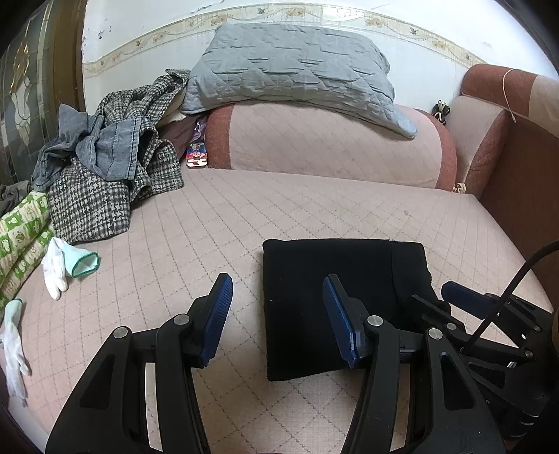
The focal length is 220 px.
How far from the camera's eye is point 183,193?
1.446 feet

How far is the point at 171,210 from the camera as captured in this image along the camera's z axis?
1.267 ft

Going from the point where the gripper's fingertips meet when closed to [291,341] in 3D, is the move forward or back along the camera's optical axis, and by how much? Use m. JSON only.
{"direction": "forward", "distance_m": 0.026}

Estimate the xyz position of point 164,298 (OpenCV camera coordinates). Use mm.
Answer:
(-137, 86, 229)

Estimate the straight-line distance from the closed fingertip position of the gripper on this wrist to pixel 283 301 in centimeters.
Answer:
6.5

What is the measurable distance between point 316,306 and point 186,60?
0.970 meters

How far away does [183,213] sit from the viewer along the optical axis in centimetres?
37.6

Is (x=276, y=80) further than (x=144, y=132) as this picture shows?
Yes

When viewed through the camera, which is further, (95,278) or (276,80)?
(276,80)

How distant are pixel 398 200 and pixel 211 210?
401 mm

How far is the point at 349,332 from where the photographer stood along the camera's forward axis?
0.071 m

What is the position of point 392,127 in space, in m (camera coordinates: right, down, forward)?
(0.300, -0.261, 0.456)

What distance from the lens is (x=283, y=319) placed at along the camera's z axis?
173mm

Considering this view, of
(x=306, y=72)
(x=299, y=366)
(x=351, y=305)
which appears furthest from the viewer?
(x=306, y=72)

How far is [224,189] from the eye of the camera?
17.85 inches

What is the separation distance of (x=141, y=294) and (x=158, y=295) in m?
0.027

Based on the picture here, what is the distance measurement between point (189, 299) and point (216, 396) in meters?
0.120

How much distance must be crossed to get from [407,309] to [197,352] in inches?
5.48

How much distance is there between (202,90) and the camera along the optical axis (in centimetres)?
48.5

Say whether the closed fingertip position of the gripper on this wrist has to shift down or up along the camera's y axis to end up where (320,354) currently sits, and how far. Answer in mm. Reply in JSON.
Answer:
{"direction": "down", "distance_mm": 64}

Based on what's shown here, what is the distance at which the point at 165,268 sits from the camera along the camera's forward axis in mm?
267

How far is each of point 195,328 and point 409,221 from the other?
0.417 m

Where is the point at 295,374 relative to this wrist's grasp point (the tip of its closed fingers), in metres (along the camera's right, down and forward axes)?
(0.014, 0.076, 0.006)

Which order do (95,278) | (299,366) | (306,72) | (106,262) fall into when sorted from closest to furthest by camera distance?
(299,366)
(95,278)
(106,262)
(306,72)

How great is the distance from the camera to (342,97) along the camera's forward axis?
1.464 feet

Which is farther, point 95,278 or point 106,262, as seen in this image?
point 106,262

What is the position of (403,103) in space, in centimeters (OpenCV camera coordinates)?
(49.9, -49.1, 62.8)
